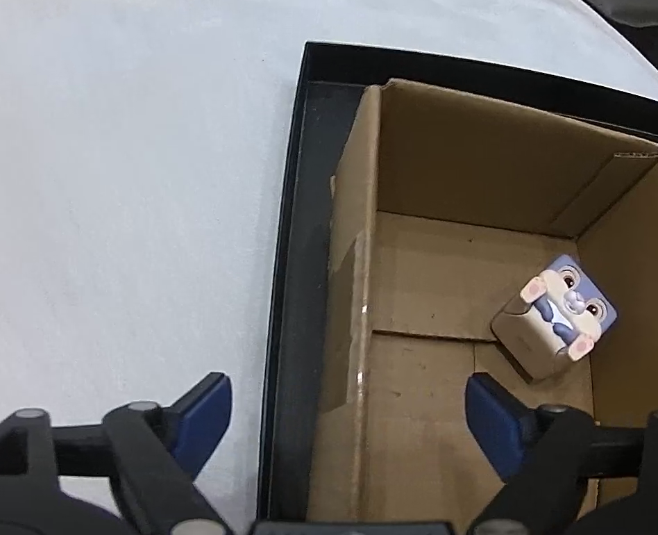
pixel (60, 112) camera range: 32.8 cm.
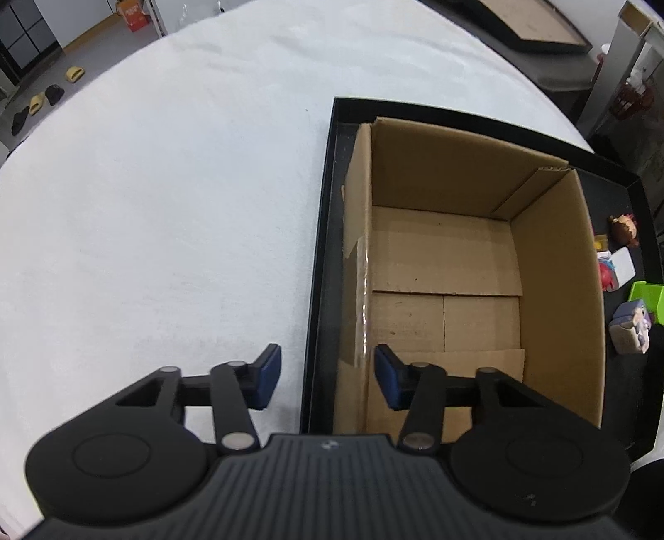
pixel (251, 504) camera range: 4.1 cm.
